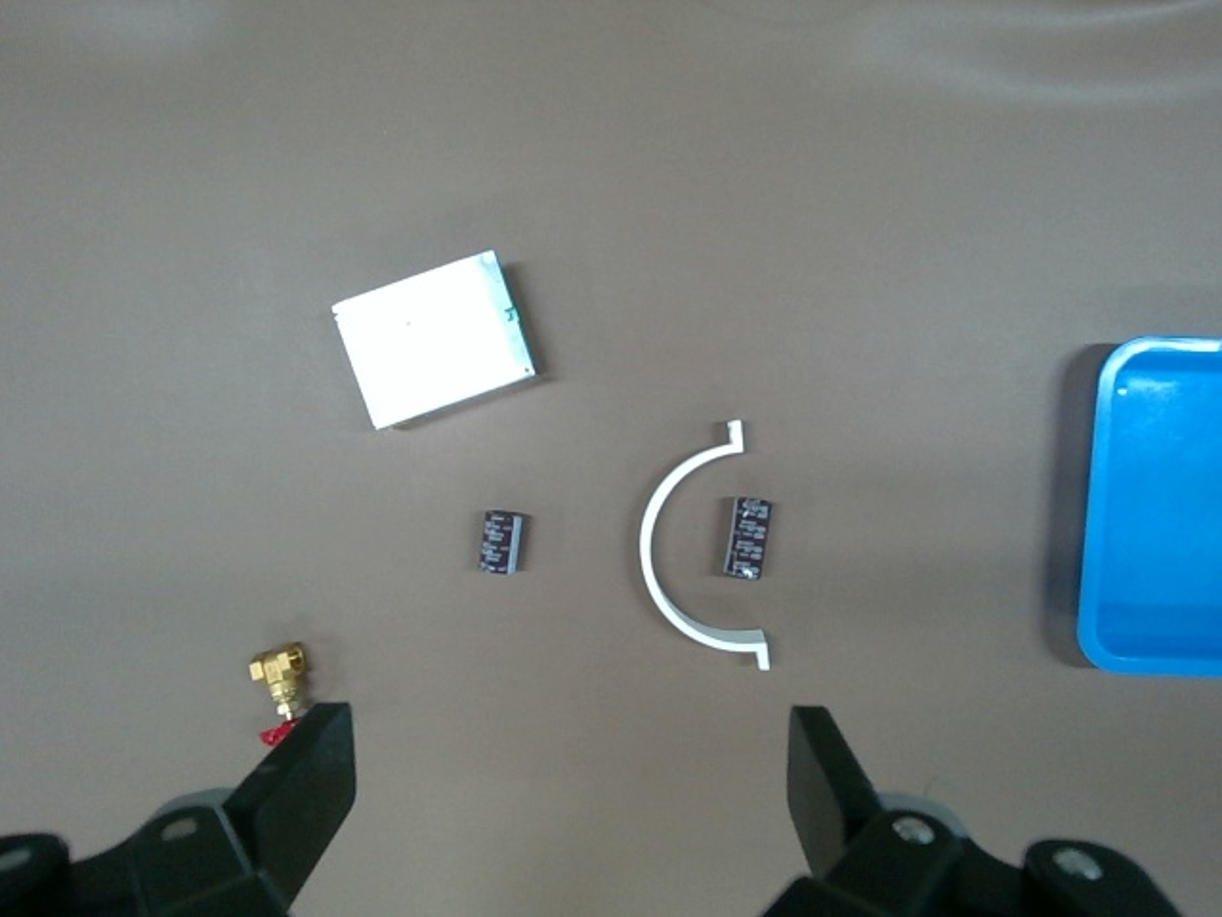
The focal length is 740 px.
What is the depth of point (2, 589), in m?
0.611
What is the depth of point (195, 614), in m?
0.613
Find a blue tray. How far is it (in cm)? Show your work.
Pixel: (1152, 558)
Opposite edges: (1150, 339), (1150, 673)
Span in the image = 673 - 339 = 334 px
Real span ≈ 26.1 cm
Distance from the camera = focal length × real span / span in the image = 740 × 26.1 / 334 = 57.8 cm
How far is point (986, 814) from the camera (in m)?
0.619
